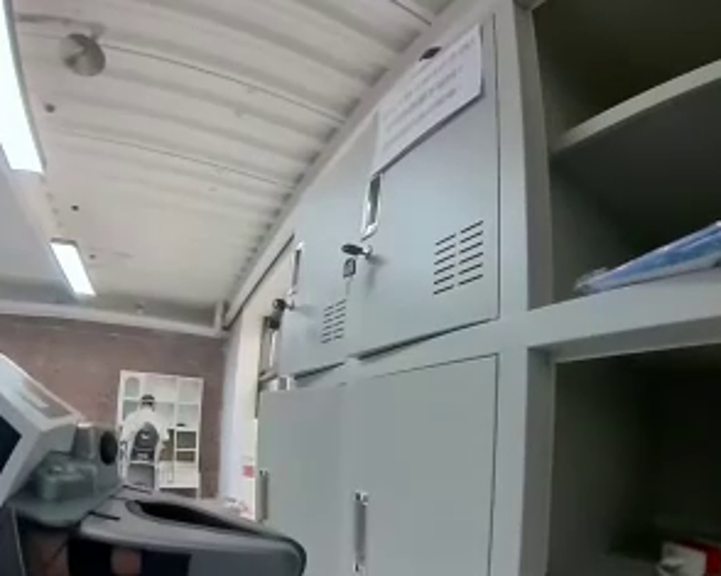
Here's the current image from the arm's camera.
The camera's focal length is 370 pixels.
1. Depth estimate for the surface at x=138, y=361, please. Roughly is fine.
approx. 444 centimeters
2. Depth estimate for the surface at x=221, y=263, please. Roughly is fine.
approx. 398 centimeters
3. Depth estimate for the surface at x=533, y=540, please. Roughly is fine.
approx. 21 centimeters
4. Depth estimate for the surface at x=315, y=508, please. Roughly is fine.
approx. 50 centimeters
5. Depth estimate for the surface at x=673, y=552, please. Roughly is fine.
approx. 22 centimeters
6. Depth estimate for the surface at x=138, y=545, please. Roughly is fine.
approx. 12 centimeters
